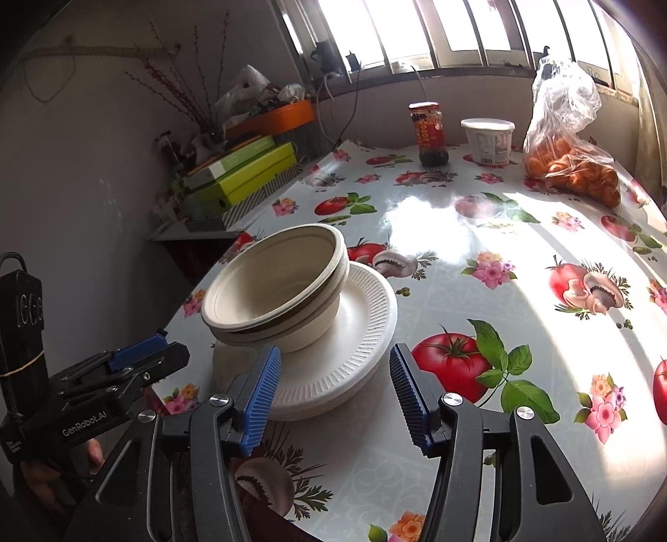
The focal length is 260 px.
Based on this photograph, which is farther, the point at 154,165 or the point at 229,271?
the point at 154,165

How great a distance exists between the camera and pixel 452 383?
162 millimetres

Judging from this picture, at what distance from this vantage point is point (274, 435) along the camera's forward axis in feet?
0.564

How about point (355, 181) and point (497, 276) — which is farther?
point (355, 181)

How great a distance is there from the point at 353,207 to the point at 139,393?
39.2 cm

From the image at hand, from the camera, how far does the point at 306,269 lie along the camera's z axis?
0.808ft

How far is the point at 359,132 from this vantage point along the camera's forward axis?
0.705 meters

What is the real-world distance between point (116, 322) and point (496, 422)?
120.7 centimetres

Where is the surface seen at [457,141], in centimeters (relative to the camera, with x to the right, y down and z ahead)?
(34.5, -39.6, 57.2)

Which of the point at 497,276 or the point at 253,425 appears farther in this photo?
the point at 497,276

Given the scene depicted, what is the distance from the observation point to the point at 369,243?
1.061 feet

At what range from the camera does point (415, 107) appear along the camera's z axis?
0.396 m

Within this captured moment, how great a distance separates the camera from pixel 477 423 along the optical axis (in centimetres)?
6.1

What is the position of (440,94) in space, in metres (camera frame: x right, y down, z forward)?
(0.293, -0.513, 0.512)

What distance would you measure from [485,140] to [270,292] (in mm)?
473

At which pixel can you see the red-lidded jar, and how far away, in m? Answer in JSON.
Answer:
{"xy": [430, 134], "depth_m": 0.422}

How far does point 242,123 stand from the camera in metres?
0.657

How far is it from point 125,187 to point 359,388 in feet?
3.766
